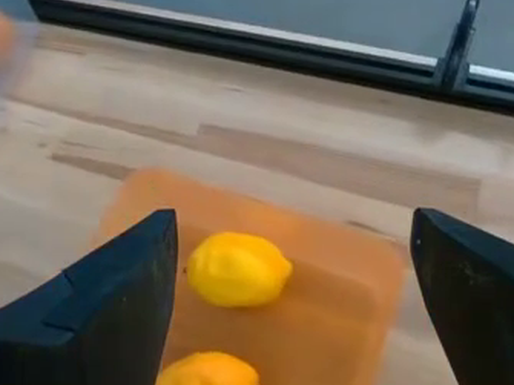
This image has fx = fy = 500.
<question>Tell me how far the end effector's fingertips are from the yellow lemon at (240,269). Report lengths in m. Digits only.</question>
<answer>0.214</answer>
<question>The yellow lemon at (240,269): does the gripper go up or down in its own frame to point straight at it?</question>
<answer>down</answer>
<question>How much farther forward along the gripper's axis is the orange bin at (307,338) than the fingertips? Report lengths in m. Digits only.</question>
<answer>0.169</answer>
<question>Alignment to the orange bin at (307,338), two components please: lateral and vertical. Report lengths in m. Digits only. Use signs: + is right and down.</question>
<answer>+0.022, +0.180</answer>
